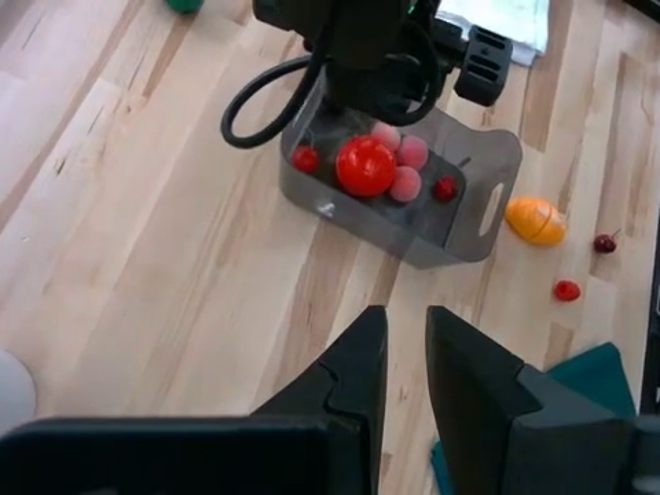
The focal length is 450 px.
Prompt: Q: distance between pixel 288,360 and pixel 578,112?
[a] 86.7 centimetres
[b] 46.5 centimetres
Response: [b]

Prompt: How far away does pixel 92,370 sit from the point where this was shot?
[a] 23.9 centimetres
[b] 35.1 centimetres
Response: [b]

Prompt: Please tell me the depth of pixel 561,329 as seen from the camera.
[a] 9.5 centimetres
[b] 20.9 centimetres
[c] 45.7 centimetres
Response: [c]

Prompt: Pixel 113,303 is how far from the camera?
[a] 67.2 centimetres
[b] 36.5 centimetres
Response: [b]

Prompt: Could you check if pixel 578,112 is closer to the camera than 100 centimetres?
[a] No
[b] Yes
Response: [b]

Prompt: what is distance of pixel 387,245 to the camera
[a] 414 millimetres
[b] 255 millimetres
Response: [a]

